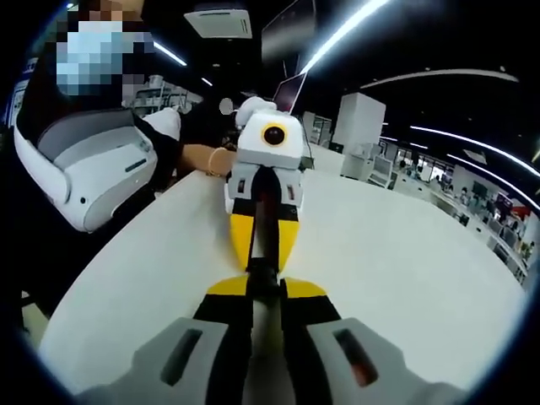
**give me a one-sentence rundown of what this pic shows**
A fisheye view over a white table shows a gripper in the foreground meeting a white, black and yellow device, with a person in dark clothing and a white VR-style headset at the left and a large office behind.

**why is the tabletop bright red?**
It isn't red, the tabletop is white.

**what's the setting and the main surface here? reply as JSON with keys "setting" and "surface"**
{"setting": "open office or lab", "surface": "white table"}

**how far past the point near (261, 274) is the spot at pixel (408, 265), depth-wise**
5.6 centimetres

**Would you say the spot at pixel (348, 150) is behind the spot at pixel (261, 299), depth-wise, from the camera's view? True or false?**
true

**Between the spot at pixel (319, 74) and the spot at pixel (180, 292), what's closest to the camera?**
the spot at pixel (180, 292)

